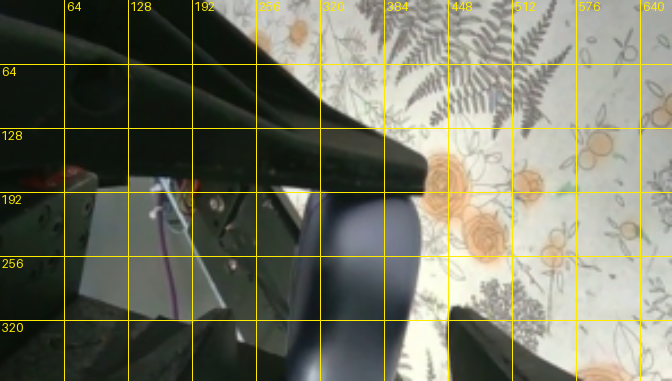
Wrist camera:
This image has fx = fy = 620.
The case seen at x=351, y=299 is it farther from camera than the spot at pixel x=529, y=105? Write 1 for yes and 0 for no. 0
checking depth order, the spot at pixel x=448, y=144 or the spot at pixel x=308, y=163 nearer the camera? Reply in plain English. Going with the spot at pixel x=308, y=163.
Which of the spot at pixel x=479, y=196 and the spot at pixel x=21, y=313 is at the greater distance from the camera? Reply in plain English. That's the spot at pixel x=479, y=196.
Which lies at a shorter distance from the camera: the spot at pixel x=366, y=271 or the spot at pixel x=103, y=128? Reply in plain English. The spot at pixel x=103, y=128 is in front.
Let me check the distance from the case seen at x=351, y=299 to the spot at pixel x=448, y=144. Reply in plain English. It comes to 243mm.
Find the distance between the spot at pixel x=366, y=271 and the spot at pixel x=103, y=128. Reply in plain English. Just about 62mm.
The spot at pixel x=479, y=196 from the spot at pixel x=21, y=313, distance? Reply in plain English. Around 254mm.
